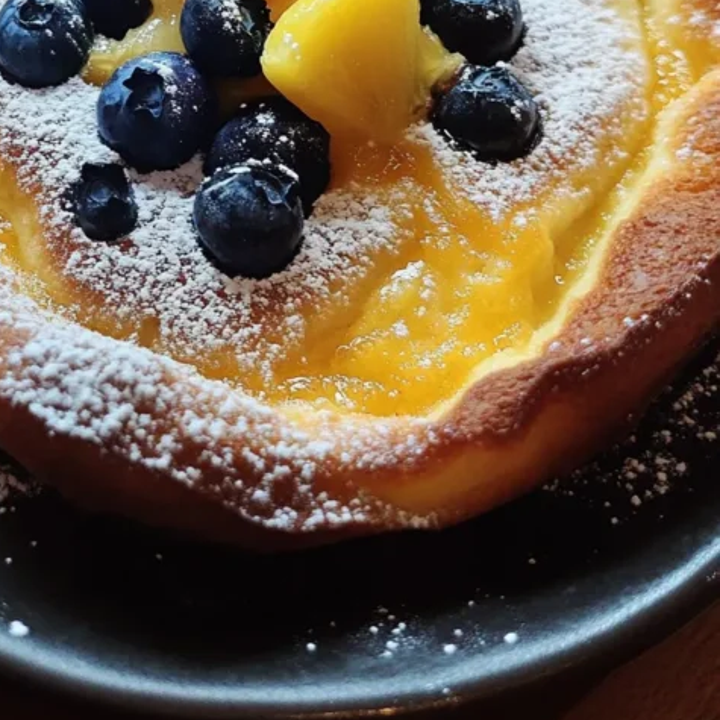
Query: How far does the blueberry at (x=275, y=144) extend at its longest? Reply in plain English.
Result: I'd put the blueberry at (x=275, y=144) at 18 mm.
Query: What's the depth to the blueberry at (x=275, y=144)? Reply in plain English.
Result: 302 mm, roughly.
